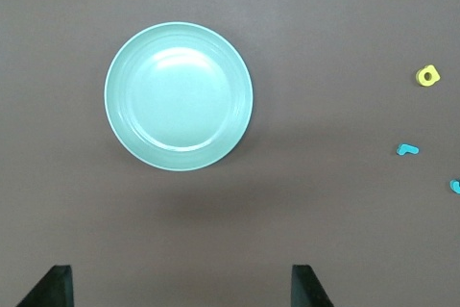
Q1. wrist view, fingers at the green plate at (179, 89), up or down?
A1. up

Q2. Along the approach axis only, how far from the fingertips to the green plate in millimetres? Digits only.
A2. 357

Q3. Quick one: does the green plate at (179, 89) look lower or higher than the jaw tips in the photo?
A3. higher

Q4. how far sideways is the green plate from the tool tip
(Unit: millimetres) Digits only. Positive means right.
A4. -28

